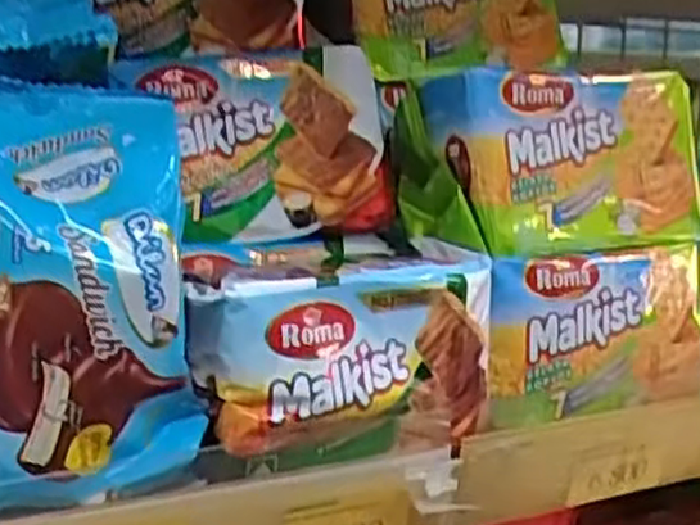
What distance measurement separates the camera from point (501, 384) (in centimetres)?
38.3

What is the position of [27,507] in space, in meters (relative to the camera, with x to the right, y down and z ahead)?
(-0.097, 0.074, 0.297)

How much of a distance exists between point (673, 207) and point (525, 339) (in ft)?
0.34

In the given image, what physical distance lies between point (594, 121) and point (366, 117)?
0.312ft

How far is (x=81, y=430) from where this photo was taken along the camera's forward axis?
11.64 inches

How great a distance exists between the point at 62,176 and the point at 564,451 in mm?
218

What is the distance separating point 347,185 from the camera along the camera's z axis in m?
0.41

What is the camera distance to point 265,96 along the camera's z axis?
40.1cm

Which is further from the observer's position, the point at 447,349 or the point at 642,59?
the point at 642,59

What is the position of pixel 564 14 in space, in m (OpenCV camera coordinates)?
(0.187, -0.216, 0.873)

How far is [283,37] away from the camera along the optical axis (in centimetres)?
42.5

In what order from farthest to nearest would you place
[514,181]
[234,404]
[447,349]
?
[514,181] → [447,349] → [234,404]

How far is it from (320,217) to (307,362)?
0.10 meters

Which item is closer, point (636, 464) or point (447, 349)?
point (447, 349)

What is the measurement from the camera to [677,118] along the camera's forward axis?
0.44m

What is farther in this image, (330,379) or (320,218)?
(320,218)

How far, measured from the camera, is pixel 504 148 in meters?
0.40

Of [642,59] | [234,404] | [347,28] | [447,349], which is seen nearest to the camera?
[234,404]

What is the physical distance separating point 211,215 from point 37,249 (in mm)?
111

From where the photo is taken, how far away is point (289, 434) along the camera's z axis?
32.6 centimetres

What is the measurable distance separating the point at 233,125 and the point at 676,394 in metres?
0.22

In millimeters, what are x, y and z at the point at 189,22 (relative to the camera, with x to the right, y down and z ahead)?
(-67, -100, 414)

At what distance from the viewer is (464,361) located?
14.46 inches
